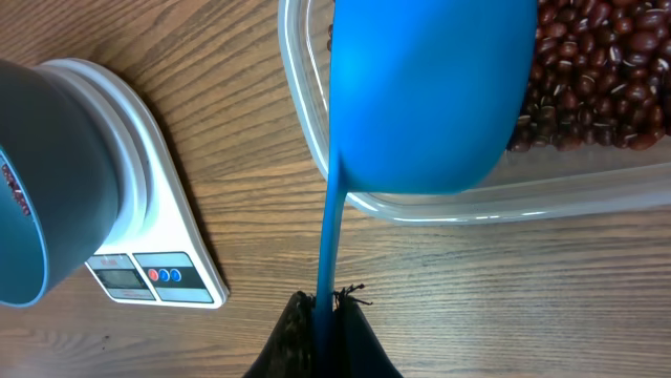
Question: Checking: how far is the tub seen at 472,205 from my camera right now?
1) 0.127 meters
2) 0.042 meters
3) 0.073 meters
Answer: 1

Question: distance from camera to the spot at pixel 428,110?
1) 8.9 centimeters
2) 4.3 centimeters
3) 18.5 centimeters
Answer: 1

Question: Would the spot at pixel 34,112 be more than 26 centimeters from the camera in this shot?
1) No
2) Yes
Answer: 1

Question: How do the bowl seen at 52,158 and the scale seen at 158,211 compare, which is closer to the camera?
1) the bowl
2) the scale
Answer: 1

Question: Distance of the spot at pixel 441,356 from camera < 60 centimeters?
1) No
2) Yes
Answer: 2

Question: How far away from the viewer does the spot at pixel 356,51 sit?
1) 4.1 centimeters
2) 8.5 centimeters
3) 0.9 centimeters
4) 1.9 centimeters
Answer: 2

